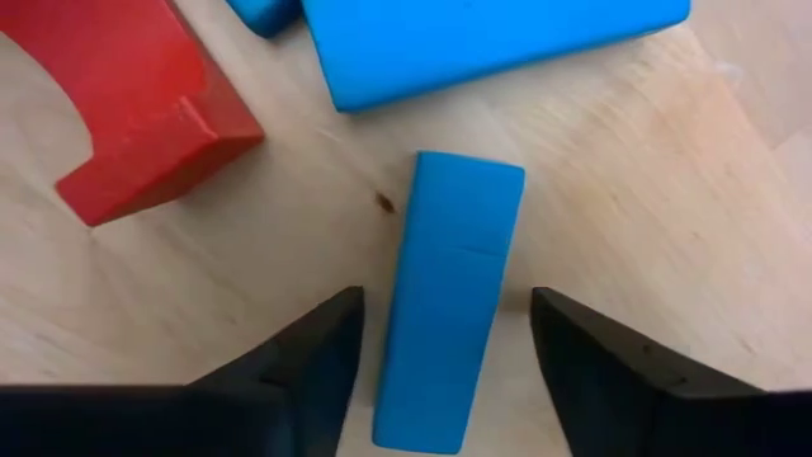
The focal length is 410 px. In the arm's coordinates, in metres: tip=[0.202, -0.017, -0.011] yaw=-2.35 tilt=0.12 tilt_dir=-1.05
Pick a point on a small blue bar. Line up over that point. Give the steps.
Small blue bar: pixel (452, 298)
Going straight down, the gripper lands at: (448, 300)
Error right in the picture: about 0.000 m
Error up in the picture: about 0.006 m
Picture right, in the arm's axes = (cos(yaw), sin(yaw)) = (cos(-2.35), sin(-2.35)) = (-0.703, -0.711)
Picture up, in the arm's axes = (-sin(yaw), cos(yaw)) = (0.711, -0.703)
Move = error right * picture right + error up * picture up = 0.000 * (-0.703, -0.711) + 0.006 * (0.711, -0.703) = (0.004, -0.004) m
Target = tip + move = (0.202, -0.017) + (0.004, -0.004) = (0.206, -0.021) m
Length of the move = sqrt(0.004^2 + (-0.004)^2) = 0.006 m
Lined up before the move (within 0.02 m)? 0.006 < 0.02, so yes
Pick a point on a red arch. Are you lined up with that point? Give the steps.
Red arch: pixel (133, 108)
Going straight down, the gripper lands at: (448, 300)
Error right in the picture: about -0.064 m
Error up in the picture: about 0.048 m
Picture right, in the arm's axes = (cos(yaw), sin(yaw)) = (cos(-2.35), sin(-2.35)) = (-0.703, -0.711)
Picture up, in the arm's axes = (-sin(yaw), cos(yaw)) = (0.711, -0.703)
Move = error right * picture right + error up * picture up = -0.064 * (-0.703, -0.711) + 0.048 * (0.711, -0.703) = (0.079, 0.012) m
Target = tip + move = (0.202, -0.017) + (0.079, 0.012) = (0.281, -0.005) m
Length of the move = sqrt(0.079^2 + 0.012^2) = 0.080 m
Lined up (within 0.02 m)? 0.080 >= 0.02, so no
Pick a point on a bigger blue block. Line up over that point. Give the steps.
Bigger blue block: pixel (489, 38)
Going straight down, the gripper lands at: (448, 300)
Error right in the picture: about 0.005 m
Error up in the picture: about 0.061 m
Picture right, in the arm's axes = (cos(yaw), sin(yaw)) = (cos(-2.35), sin(-2.35)) = (-0.703, -0.711)
Picture up, in the arm's axes = (-sin(yaw), cos(yaw)) = (0.711, -0.703)
Move = error right * picture right + error up * picture up = 0.005 * (-0.703, -0.711) + 0.061 * (0.711, -0.703) = (0.040, -0.046) m
Target = tip + move = (0.202, -0.017) + (0.040, -0.046) = (0.242, -0.063) m
Length of the move = sqrt(0.040^2 + (-0.046)^2) = 0.061 m
Lined up before the move (within 0.02 m)? 0.061 >= 0.02, so no
